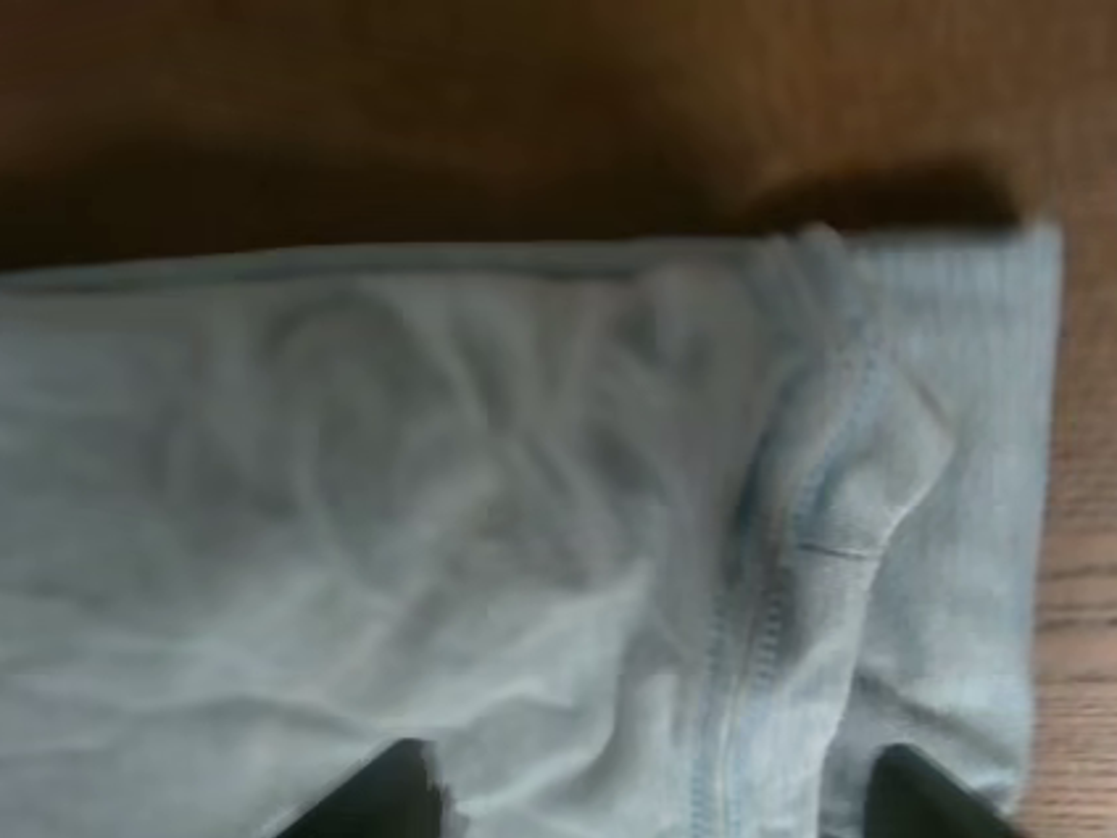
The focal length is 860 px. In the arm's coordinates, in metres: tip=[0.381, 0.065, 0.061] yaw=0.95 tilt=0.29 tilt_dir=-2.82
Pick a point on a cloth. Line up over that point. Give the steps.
Cloth: pixel (570, 512)
Spot straight below the gripper: (708, 633)
Error right in the picture: about -0.021 m
Error up in the picture: about 0.018 m
Picture right, in the arm's axes = (cos(yaw), sin(yaw)) = (cos(0.95), sin(0.95)) = (0.582, 0.813)
Picture up, in the arm's axes = (-sin(yaw), cos(yaw)) = (-0.813, 0.582)
Move = error right * picture right + error up * picture up = -0.021 * (0.582, 0.813) + 0.018 * (-0.813, 0.582) = (-0.027, -0.007) m
Goal = tip + move = (0.381, 0.065) + (-0.027, -0.007) = (0.354, 0.058) m
Length of the move = sqrt((-0.027)^2 + (-0.007)^2) = 0.028 m
Already lined up (within 0.02 m)? 0.028 >= 0.02, so no
